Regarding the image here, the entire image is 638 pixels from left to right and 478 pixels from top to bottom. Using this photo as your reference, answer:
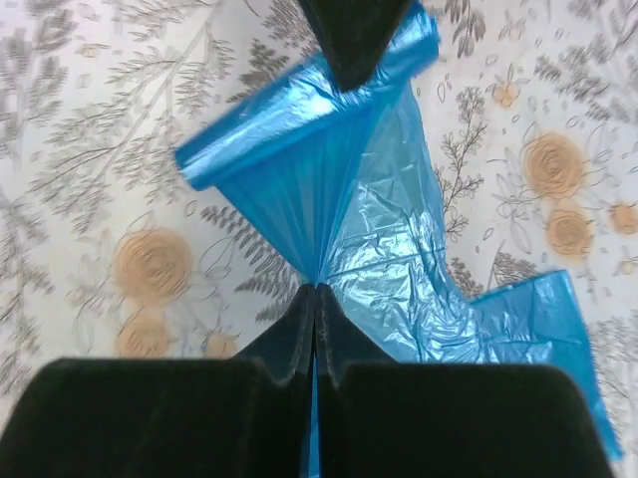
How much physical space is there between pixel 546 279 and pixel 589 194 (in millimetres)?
60

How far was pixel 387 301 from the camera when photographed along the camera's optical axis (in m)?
0.218

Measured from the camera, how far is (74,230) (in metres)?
0.203

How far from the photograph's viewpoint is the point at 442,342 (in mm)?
219

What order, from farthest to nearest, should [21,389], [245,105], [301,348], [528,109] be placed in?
[528,109]
[21,389]
[245,105]
[301,348]

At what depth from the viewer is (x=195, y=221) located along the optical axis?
0.210 metres

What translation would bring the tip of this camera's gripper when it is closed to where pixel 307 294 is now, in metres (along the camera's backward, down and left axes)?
(0.017, -0.002, 0.003)

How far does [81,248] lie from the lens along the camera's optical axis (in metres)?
0.203

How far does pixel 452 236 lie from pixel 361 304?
65mm

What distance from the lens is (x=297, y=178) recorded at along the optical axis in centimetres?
17.4

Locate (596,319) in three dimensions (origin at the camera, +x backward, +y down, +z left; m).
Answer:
(-0.231, 0.045, -0.165)

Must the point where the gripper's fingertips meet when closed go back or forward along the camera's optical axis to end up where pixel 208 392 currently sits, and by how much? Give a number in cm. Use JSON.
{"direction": "back", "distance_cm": 11.7}

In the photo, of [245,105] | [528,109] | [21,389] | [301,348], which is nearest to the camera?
[301,348]

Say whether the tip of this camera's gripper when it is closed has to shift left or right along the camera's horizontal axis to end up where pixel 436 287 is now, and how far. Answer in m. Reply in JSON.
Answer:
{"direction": "right", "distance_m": 0.067}

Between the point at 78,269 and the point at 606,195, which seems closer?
the point at 78,269

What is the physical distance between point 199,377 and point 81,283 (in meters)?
0.203

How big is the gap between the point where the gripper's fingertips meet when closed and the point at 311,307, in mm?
31

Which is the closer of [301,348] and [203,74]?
[301,348]

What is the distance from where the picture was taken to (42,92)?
206 mm

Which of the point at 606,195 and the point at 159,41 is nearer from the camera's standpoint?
the point at 159,41

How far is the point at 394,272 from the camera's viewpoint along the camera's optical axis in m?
0.220

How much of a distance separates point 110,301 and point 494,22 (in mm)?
275

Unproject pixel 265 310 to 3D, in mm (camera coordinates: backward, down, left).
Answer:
(-211, 36, 29)

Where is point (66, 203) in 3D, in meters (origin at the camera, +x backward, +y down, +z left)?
(-0.204, -0.021, 0.133)

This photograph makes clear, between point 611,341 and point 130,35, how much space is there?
328mm

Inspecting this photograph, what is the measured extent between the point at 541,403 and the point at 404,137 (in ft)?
0.687

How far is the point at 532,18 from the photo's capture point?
0.240m
